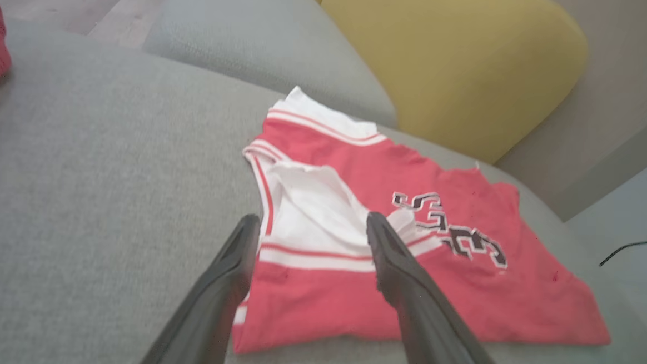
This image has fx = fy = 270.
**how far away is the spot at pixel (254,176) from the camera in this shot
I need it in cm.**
22.5 centimetres

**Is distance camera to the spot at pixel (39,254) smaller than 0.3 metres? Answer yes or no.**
yes

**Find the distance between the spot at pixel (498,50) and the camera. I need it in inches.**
22.3 inches

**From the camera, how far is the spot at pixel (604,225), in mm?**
766 millimetres

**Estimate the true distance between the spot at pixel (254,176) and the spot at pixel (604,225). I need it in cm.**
102.4 centimetres

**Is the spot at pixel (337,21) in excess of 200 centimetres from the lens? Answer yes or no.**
no

